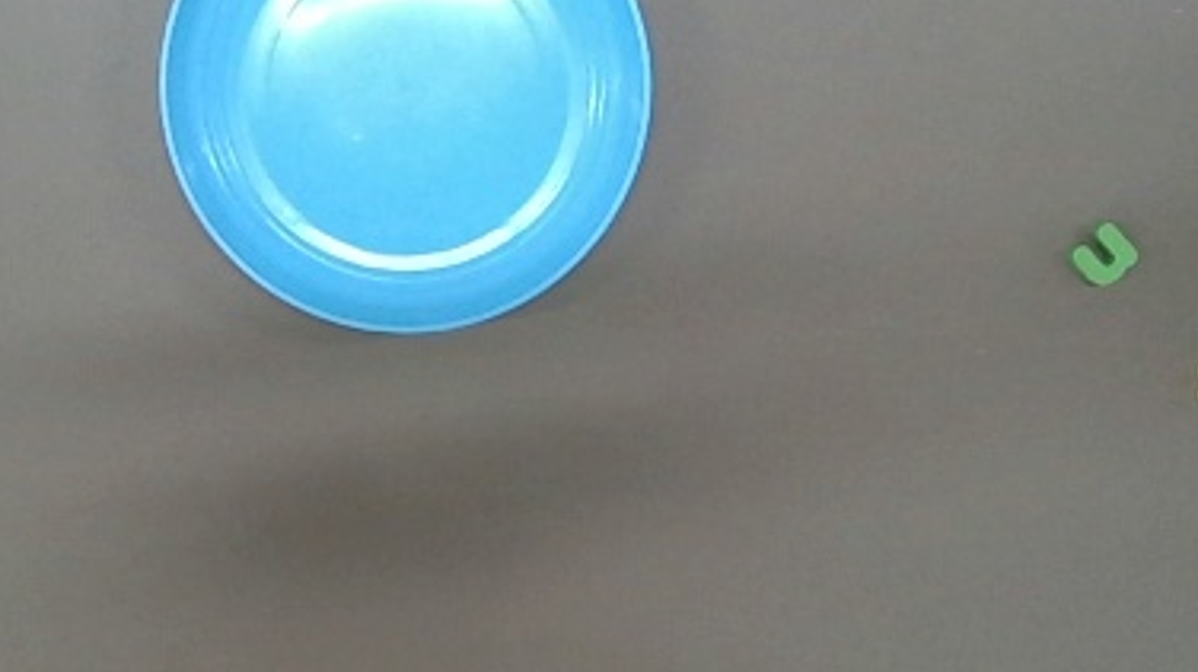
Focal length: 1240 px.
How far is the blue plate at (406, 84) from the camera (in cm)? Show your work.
Physical size ≈ 19.8 cm
Edge pixels: (160, 85), (651, 85)
Apparent size = 651 − 160 = 491 px
Depth = focal length × physical size ÷ apparent size = 1240 × 19.8 ÷ 491 = 50.0 cm
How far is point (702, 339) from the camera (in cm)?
54.5
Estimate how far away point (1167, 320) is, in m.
0.55
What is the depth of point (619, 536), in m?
0.56
